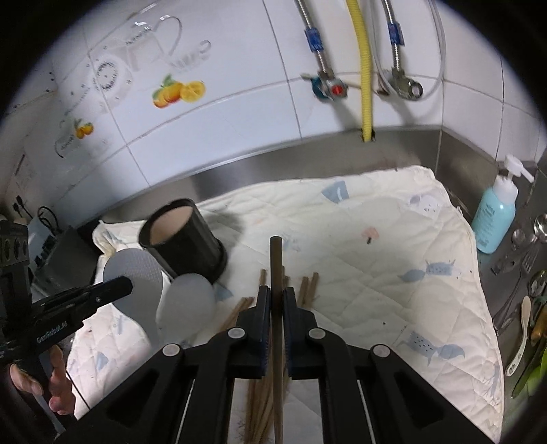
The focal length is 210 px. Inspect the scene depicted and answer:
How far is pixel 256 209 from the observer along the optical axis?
387 millimetres

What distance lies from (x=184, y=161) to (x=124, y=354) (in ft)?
1.227

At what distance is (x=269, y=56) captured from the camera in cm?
24.0

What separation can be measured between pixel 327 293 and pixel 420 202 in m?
0.231

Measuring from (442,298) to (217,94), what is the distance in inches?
17.62

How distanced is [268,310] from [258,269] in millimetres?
215

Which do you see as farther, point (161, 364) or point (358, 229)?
point (358, 229)

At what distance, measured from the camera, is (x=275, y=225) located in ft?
1.197

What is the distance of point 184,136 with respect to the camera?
329mm

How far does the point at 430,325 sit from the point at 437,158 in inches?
14.21

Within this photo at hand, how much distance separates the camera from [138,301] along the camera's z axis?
0.170 meters

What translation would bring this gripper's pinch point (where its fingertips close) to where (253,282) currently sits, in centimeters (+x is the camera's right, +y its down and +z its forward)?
(-3.1, 3.1, 16.5)

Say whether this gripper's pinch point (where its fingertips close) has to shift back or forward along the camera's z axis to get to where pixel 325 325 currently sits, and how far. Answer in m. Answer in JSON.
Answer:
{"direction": "forward", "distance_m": 0.096}

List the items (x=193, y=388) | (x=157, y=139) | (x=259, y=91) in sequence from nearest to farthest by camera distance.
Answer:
1. (x=193, y=388)
2. (x=259, y=91)
3. (x=157, y=139)

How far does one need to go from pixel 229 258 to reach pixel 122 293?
0.200m

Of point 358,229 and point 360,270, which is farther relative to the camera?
point 358,229

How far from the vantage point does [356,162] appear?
354 mm

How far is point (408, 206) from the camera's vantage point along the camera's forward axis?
302 millimetres

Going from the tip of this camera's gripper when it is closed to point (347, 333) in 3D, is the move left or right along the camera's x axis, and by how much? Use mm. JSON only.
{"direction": "right", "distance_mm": 82}

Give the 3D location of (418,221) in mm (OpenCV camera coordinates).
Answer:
(228, -22, 276)

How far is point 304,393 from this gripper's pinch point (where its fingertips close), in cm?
14.0

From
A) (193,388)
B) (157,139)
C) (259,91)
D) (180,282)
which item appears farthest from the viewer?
(157,139)

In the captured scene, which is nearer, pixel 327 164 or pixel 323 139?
pixel 323 139

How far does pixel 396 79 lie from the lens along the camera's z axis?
0.220m

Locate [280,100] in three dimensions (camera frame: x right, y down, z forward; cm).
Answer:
(1.0, -22.5, 29.8)

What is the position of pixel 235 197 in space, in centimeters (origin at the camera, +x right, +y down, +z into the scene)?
(-7.4, -7.3, 38.8)

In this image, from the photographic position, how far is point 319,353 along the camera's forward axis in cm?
7.2
